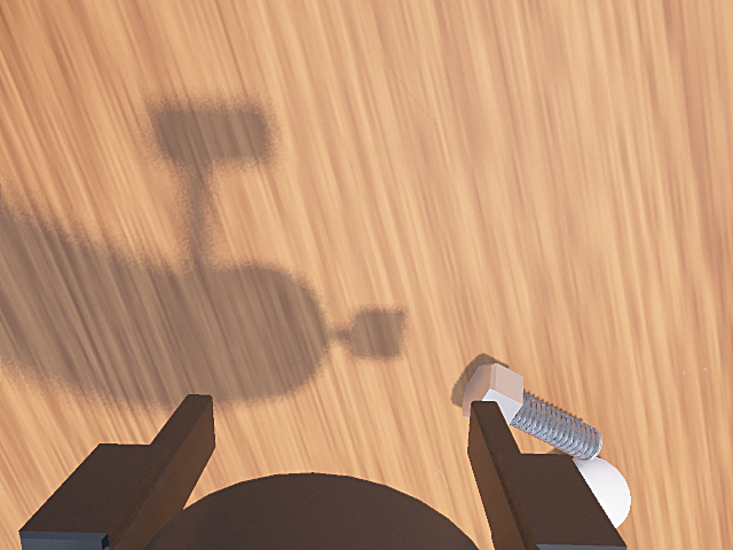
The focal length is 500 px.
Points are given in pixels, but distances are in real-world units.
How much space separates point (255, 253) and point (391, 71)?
0.384 ft

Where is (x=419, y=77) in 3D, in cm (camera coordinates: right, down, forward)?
(2.6, -9.8, 24.7)

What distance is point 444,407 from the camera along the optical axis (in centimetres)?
29.2

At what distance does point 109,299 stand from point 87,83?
0.373ft

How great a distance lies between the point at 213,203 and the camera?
26.4 cm

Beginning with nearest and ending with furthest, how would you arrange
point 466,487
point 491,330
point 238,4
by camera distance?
point 238,4
point 491,330
point 466,487

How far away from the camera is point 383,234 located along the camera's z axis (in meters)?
0.267

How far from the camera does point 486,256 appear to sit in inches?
10.58

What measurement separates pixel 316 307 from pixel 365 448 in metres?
0.093

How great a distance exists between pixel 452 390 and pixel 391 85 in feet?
0.560

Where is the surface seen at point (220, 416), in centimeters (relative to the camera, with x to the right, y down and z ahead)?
(-8.7, 8.4, 29.6)

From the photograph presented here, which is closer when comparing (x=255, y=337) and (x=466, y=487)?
(x=255, y=337)

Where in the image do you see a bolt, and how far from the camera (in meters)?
[530,413], 0.267 meters

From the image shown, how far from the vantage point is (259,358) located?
28.6 cm

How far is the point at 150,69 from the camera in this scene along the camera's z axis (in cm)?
24.7

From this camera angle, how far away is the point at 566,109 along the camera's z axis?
0.249 meters

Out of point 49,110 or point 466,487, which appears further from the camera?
point 466,487

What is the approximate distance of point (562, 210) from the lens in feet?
0.860
